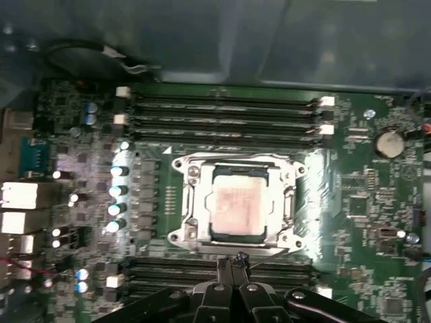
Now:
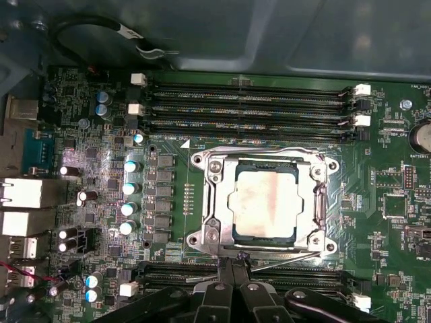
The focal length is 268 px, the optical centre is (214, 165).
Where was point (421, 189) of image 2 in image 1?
[382, 191]
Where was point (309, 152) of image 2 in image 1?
[279, 157]
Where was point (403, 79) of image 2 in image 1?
[367, 90]
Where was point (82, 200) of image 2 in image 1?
[74, 201]
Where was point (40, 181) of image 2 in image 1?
[36, 184]
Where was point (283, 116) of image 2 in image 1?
[256, 124]
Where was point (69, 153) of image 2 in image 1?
[62, 159]
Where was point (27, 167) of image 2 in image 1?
[23, 171]
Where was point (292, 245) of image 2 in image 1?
[263, 242]
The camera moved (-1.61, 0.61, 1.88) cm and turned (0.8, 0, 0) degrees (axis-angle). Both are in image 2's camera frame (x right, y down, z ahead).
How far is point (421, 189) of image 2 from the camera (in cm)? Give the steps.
In image 1: (382, 191)
Lens distortion: small
Without the rotation = (382, 191) rotated by (-0.8, 0, 0) degrees = (382, 195)
Parallax in x = 382 - 421 = -39 px
Pixels from centre = 382 - 214 = 168 px
Depth = (focal length * move right - pixels from centre * move ahead) / parallax = (268 * (-1.61) - 168 * 1.88) / (-39) = (-431.48 - 315.84) / (-39) = -747.32 / (-39) = 19.2 cm
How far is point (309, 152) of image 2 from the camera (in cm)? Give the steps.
In image 1: (279, 157)
Lens distortion: small
Without the rotation = (279, 157) rotated by (-0.8, 0, 0) degrees = (279, 161)
Parallax in x = 279 - 309 = -30 px
Pixels from centre = 279 - 214 = 65 px
Depth = (focal length * move right - pixels from centre * move ahead) / parallax = (268 * (-1.61) - 65 * 1.88) / (-30) = (-431.48 - 122.2) / (-30) = -553.68 / (-30) = 18.5 cm
